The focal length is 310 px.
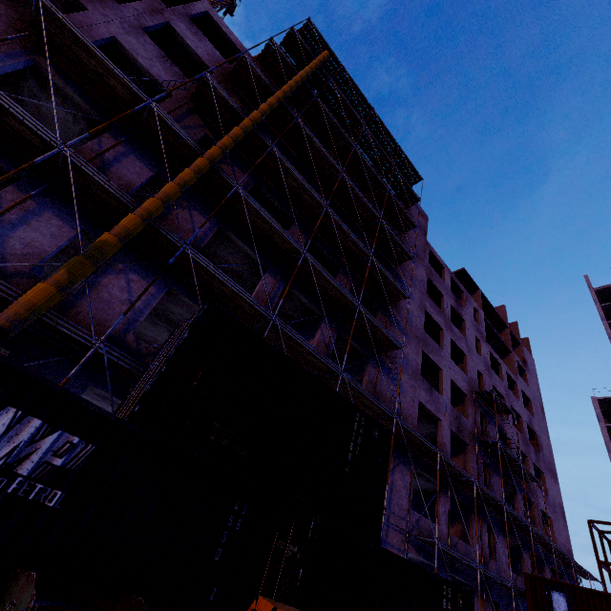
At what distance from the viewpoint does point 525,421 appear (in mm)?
32438

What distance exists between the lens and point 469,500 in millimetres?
20016

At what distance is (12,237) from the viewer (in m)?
8.51

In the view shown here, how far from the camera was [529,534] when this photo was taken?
22.8 m

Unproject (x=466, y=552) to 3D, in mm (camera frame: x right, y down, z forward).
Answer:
(9486, 14553, 18016)

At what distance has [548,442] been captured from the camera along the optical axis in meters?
35.5

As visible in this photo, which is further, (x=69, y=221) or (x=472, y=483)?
(x=472, y=483)

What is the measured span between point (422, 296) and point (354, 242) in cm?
1043

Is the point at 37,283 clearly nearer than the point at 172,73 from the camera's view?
Yes

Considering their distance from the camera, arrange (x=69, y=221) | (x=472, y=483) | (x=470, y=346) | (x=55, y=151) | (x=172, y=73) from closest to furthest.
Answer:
1. (x=55, y=151)
2. (x=69, y=221)
3. (x=172, y=73)
4. (x=472, y=483)
5. (x=470, y=346)

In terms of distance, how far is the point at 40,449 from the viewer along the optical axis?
3.83 m

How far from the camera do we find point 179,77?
1465 cm

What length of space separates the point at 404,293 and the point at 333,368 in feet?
29.2

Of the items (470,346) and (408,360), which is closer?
(408,360)

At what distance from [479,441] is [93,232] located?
2690cm

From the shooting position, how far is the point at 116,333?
9.47 metres

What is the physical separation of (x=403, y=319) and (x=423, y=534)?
12.4 meters

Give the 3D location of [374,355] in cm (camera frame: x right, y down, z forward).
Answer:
(410, 297, 1811)

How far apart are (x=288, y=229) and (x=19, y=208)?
12136 millimetres

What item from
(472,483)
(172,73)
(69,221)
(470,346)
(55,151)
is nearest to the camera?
(55,151)

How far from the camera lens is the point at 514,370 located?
36.1 m

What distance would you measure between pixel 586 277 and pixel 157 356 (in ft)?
260

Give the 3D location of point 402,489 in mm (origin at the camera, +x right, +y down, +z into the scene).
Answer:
(5080, 9634, 16016)
